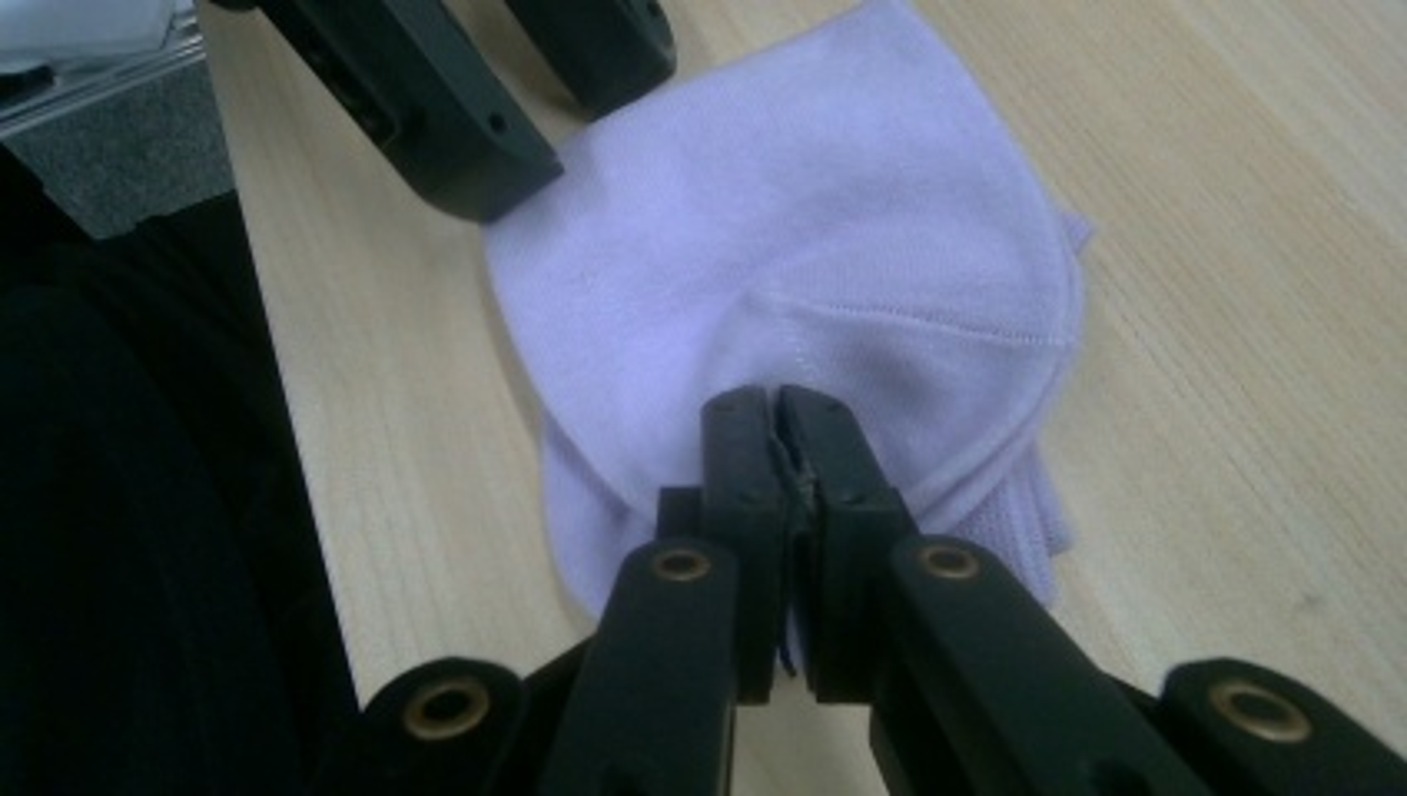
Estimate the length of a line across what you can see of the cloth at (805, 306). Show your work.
Physical size ≈ 7.6 cm
Opposite edges: (501, 315), (1081, 298)
Size in pixels = √((1081 - 501)² + (315 - 298)²) = 580 px
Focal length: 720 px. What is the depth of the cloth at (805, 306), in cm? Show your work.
Depth = focal length · physical size / size in pixels = 720 · 7.6 / 580 = 9.4 cm
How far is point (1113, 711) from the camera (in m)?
0.048
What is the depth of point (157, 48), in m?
1.085
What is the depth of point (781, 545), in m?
0.070
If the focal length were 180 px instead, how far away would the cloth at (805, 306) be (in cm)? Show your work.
Depth = focal length · physical size / size in pixels = 180 · 7.6 / 580 = 2.4 cm
